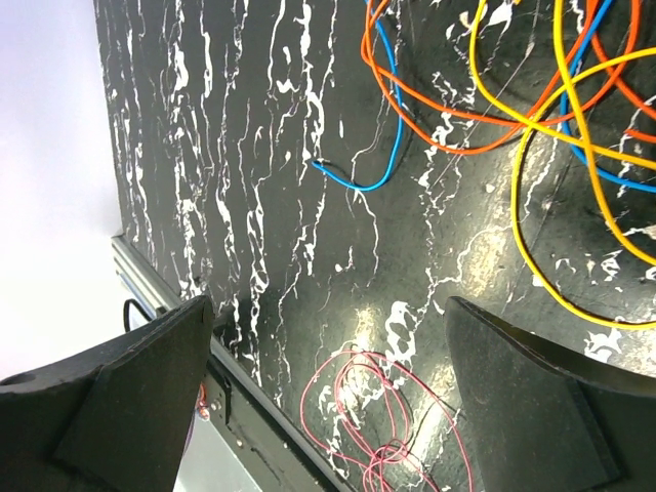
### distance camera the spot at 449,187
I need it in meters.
0.207

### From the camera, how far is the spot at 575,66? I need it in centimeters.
15.0

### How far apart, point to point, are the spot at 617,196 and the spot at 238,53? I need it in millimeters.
273

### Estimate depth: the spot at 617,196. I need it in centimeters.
15.5

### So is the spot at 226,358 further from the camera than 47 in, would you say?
no

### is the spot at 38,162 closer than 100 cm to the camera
yes

